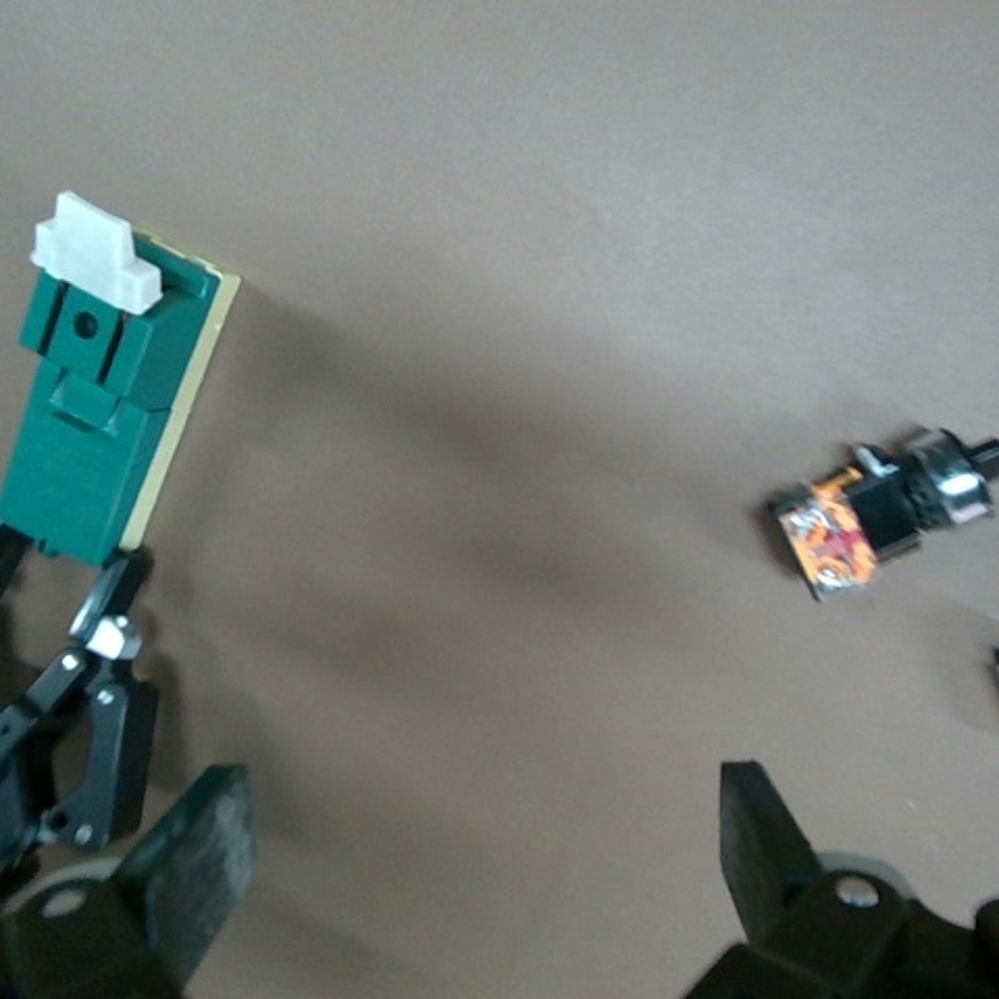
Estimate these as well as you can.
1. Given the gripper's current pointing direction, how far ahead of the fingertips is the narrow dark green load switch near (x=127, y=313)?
About 10.9 cm, forward only.
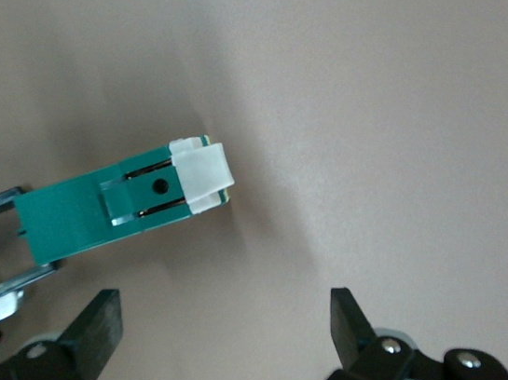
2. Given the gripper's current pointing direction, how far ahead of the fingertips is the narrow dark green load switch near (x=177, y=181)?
About 3.6 cm, forward only.
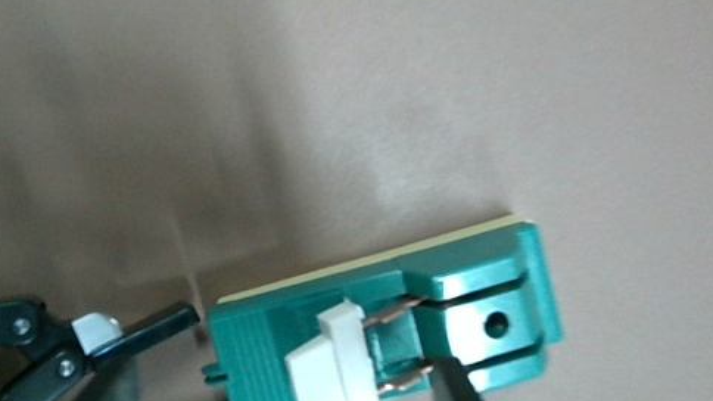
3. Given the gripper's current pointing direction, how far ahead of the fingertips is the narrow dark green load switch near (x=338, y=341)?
About 0.7 cm, forward only.
